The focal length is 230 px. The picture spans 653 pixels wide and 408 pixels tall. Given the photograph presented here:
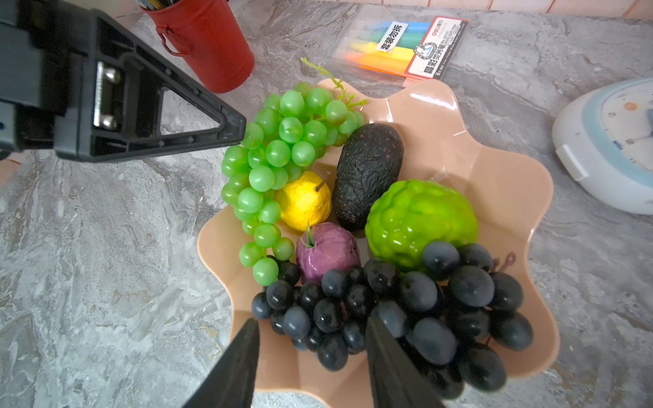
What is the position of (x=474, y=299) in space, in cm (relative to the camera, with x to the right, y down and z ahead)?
(7.8, 4.4, 10.8)

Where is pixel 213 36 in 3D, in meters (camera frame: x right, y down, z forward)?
(-0.122, -0.194, 0.290)

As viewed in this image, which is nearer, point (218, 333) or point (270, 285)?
point (270, 285)

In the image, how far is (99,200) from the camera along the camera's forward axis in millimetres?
342

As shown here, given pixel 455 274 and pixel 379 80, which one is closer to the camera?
pixel 455 274

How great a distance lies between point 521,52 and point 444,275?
0.28 meters

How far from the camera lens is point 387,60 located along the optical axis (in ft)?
0.90

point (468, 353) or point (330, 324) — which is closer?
point (468, 353)

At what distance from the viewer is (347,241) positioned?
6.92 inches

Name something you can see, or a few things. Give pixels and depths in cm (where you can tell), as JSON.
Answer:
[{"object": "red pencil cup", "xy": [208, 46], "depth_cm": 29.5}, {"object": "peach fruit bowl", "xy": [495, 184], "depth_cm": 16.2}, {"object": "highlighter pack", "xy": [399, 46], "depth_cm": 27.6}, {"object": "white clock", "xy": [608, 141]}]

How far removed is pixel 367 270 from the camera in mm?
141

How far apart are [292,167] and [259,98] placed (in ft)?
0.64

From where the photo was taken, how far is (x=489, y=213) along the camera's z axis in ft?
0.53

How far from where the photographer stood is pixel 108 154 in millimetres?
115

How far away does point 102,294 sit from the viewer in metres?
0.28

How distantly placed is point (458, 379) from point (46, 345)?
1.423 feet

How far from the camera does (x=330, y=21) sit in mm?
351

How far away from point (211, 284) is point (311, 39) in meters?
0.35
